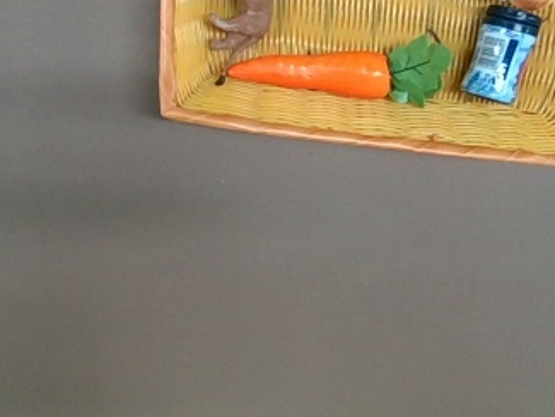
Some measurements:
For a vector drawn from the blue jar seen at (506,36) to the carrot seen at (407,74) in image coordinates, does its horizontal component point left or right? -> Left.
If this photo were printed and then turned round through a full circle, which side would the carrot seen at (407,74) be on, right or left? -> Right.
To slide the blue jar seen at (506,36) to the horizontal centre of the photo, which way should it move, right or left? -> Left.
